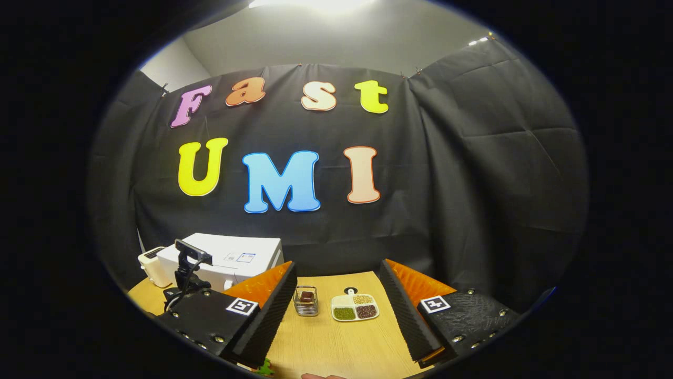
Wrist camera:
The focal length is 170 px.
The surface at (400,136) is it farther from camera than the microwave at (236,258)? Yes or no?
yes
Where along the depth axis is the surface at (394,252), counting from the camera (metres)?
The depth is 0.774 metres.
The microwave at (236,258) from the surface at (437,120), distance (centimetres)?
Roughly 106.5 centimetres.
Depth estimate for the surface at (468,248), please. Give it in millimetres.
Estimated at 560 millimetres.
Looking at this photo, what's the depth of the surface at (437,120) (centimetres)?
Around 68.9 centimetres.
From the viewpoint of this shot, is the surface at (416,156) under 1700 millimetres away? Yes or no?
yes
